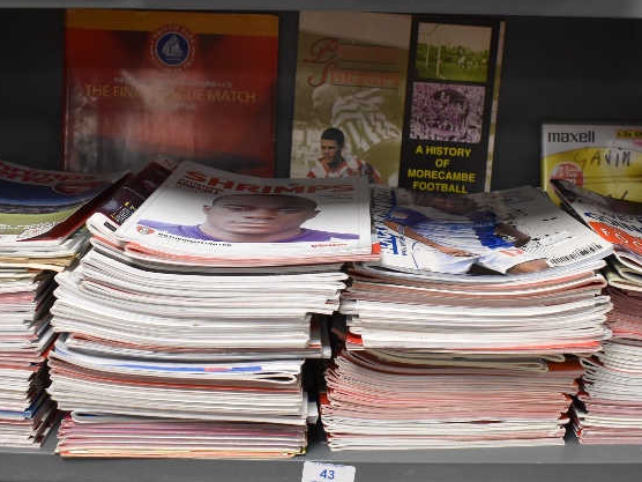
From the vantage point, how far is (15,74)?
45.4 inches

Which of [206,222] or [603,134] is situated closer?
[206,222]

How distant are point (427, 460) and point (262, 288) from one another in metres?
0.27

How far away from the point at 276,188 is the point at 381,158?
0.69ft

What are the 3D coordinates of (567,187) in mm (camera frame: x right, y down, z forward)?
(340, -74, 1054)

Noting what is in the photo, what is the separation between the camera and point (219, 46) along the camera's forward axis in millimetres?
1114

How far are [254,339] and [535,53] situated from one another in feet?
2.07

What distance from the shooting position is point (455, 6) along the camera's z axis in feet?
2.40

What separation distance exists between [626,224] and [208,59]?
0.62m

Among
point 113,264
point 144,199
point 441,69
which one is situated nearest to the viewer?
point 113,264

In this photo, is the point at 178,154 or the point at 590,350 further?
the point at 178,154

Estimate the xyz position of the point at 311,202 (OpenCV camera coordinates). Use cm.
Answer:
(-1, -5, 95)

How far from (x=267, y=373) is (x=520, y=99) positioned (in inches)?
23.7

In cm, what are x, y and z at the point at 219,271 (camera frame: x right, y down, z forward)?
(-10, 3, 80)

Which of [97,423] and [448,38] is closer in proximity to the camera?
[97,423]

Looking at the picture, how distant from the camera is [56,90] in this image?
3.79 feet

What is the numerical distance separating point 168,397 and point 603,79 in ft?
2.55

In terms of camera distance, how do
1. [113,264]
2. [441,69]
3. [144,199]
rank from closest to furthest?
[113,264]
[144,199]
[441,69]

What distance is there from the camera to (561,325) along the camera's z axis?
82 cm

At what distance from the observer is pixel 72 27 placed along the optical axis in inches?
44.0

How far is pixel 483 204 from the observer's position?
1.05m

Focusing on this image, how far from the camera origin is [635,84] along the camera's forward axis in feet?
3.74

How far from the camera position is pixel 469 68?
1.12 metres
